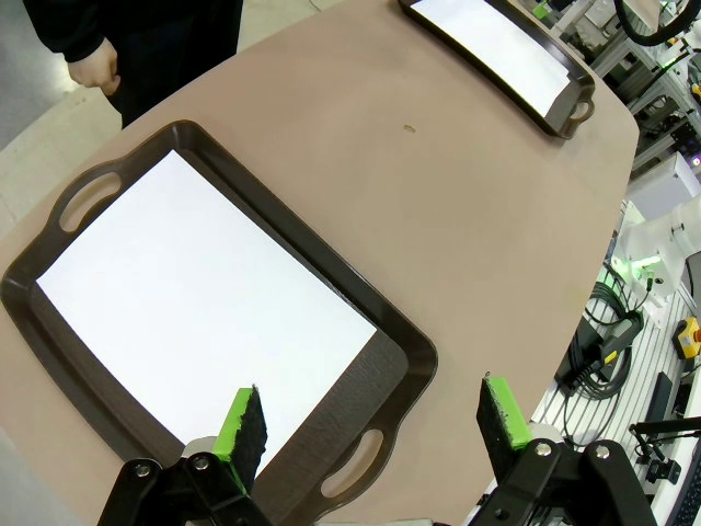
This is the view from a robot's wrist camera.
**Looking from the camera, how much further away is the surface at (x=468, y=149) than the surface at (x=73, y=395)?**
Depth difference is 24.0 cm.

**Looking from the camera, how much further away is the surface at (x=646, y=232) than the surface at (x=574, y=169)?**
Depth difference is 14.2 cm.

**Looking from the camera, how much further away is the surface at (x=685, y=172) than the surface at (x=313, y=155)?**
Depth difference is 112.8 cm.

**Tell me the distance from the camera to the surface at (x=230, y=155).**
Looks like 40.8 cm.

